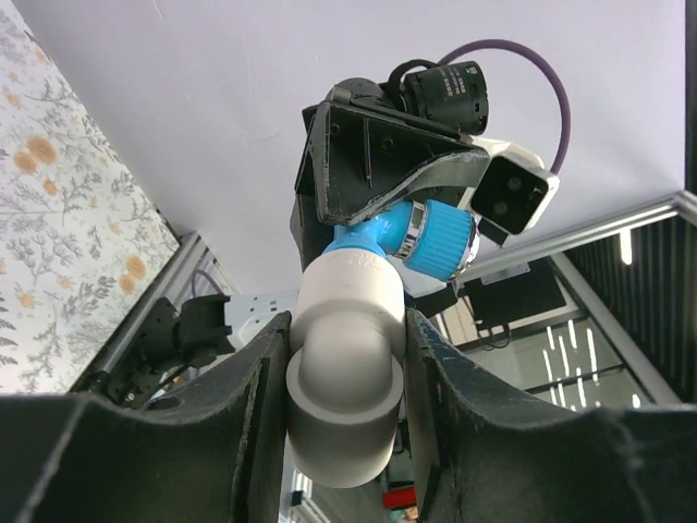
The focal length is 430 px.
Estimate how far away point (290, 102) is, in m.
0.731
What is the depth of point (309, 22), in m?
0.664
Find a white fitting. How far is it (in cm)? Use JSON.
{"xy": [344, 380], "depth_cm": 11.3}
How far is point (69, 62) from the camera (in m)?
0.668
